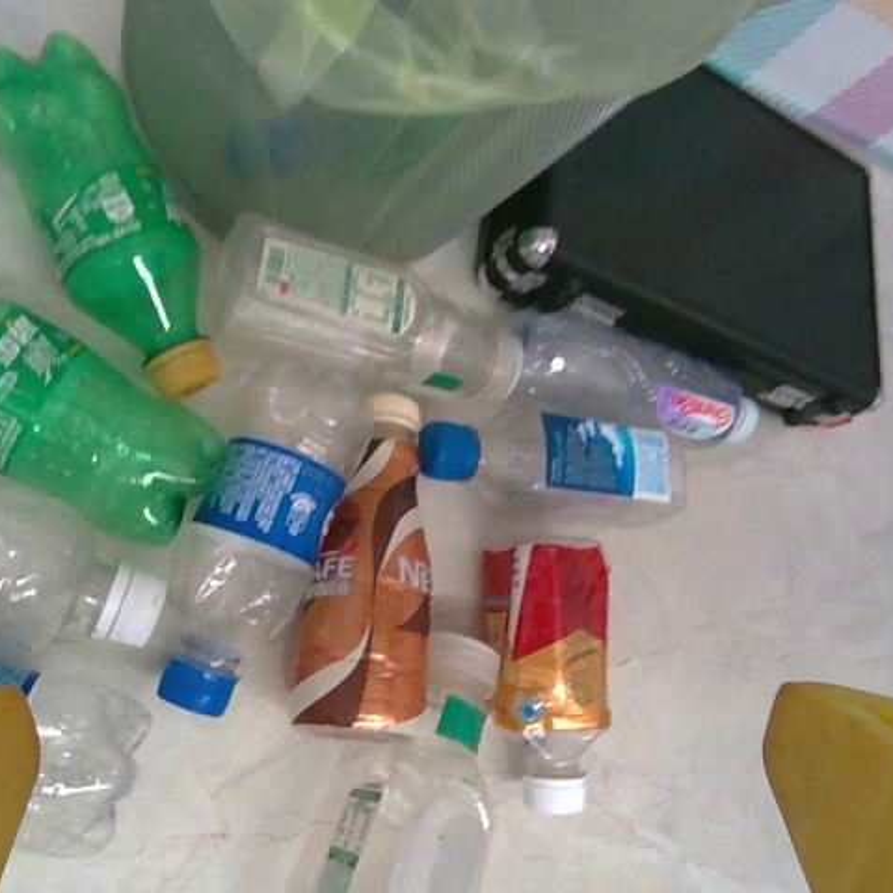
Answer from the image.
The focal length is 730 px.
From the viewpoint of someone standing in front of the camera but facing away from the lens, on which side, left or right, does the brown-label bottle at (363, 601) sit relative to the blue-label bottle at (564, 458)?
left
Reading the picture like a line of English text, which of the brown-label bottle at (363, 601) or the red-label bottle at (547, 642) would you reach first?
the brown-label bottle
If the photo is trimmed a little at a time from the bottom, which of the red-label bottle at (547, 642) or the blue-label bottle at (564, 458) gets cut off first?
the red-label bottle
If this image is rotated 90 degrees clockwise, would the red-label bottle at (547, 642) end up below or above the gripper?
below
